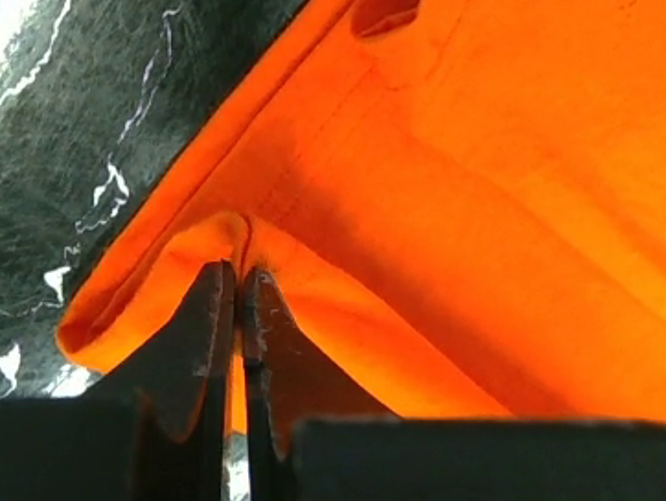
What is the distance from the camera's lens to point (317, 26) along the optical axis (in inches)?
6.23

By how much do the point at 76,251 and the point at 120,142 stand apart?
34 mm

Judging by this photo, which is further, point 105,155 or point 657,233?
point 657,233

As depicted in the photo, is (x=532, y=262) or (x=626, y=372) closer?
(x=532, y=262)

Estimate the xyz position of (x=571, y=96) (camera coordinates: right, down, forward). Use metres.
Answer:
(0.056, -0.036, 0.173)

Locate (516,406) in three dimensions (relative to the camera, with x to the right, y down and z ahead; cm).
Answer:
(5.5, 4.7, 23.0)

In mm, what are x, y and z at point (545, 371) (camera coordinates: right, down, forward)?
(63, 35, 226)

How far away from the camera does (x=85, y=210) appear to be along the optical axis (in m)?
0.176

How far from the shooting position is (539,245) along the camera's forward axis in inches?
7.86

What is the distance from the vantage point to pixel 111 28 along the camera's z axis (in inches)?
5.98

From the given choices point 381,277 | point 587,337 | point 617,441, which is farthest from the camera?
point 587,337

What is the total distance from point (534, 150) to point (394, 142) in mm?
33

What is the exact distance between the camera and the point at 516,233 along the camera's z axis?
19.7 centimetres

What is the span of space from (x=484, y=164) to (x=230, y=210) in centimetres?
6.3

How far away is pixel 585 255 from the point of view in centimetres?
20.2

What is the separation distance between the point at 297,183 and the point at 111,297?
59 mm

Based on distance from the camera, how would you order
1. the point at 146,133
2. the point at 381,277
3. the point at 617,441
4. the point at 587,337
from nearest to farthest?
1. the point at 617,441
2. the point at 146,133
3. the point at 381,277
4. the point at 587,337

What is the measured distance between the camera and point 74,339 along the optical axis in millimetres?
192

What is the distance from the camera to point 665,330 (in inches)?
8.72

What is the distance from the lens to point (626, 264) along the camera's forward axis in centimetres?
20.5

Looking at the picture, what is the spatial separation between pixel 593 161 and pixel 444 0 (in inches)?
2.50

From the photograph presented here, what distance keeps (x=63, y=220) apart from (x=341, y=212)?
0.071 metres

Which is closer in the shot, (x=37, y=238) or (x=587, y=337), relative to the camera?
(x=37, y=238)
